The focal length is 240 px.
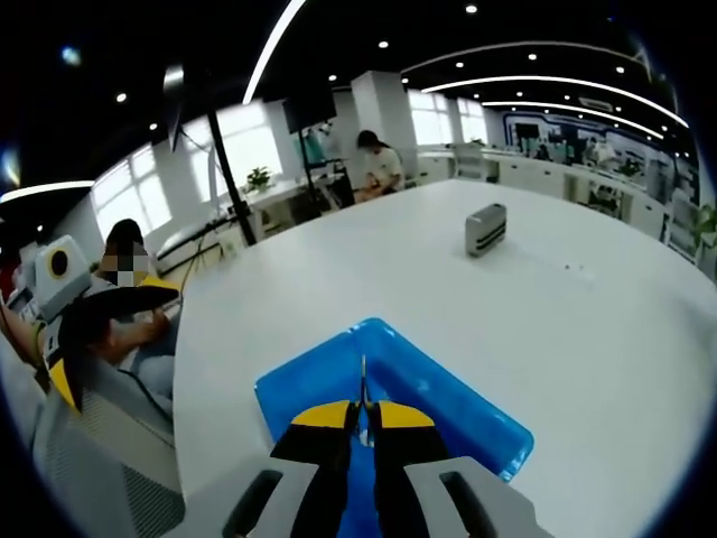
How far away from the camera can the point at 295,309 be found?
1.095 feet

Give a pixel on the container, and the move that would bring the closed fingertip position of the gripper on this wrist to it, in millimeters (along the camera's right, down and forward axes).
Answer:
[448,405], offset (59, 22, 22)

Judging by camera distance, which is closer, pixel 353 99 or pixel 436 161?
pixel 436 161

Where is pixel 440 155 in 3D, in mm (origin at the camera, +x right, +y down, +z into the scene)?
(1094, -1827, 2736)

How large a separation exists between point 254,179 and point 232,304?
9.452ft

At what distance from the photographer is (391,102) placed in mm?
3085

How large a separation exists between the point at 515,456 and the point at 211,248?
174.08 inches

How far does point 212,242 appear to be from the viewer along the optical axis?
11.401ft

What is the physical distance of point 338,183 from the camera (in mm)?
2360

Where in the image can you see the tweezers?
[363, 372]

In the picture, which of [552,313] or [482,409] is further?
[552,313]

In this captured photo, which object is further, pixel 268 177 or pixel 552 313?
pixel 268 177

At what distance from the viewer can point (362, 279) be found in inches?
14.46

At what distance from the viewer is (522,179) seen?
184.7cm

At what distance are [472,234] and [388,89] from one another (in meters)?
4.210

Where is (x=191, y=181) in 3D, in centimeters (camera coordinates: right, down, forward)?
(-277.5, -175.7, 282.5)

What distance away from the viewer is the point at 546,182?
1.618m

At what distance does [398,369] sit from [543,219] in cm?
57.4

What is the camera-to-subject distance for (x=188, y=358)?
27.6cm
